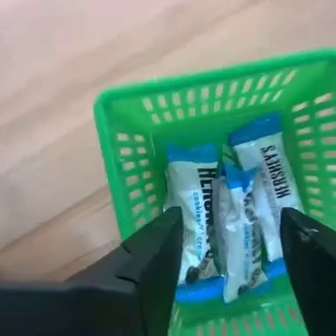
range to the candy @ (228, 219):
165 mm
